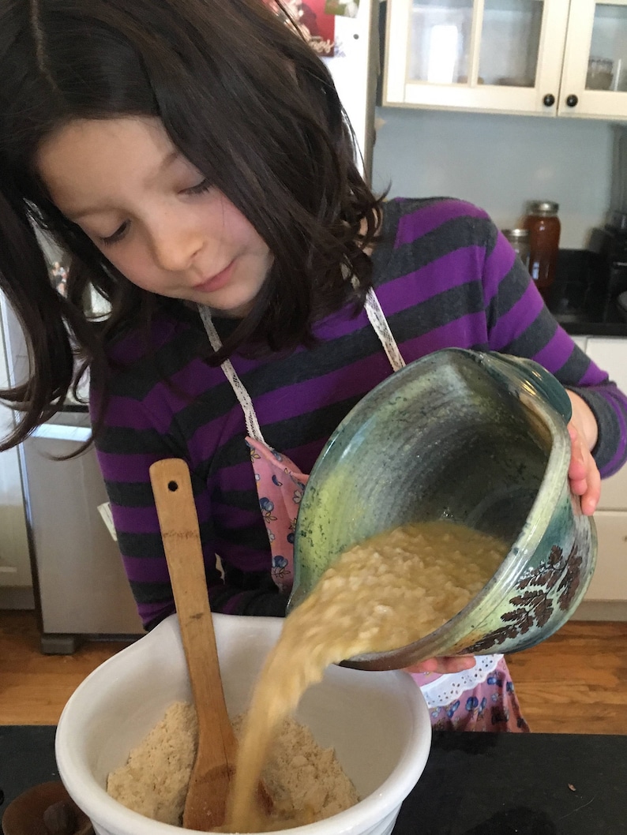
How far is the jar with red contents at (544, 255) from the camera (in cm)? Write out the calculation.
Opposite edges: (533, 202), (545, 299)
Real size ≈ 27.8 cm
Apparent size = √((545 - 533)² + (299 - 202)²) = 98 px
Focal length ≈ 700 px
Distance from the camera = focal length · real size / apparent size = 700 · 27.8 / 98 = 198.6 cm
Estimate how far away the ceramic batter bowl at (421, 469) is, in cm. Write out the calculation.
Opposite edges: (443, 349), (443, 657)
Real size ≈ 25.2 cm
Apparent size = 657 - 349 = 308 px
Distance from the camera = focal length · real size / apparent size = 700 · 25.2 / 308 = 57.3 cm
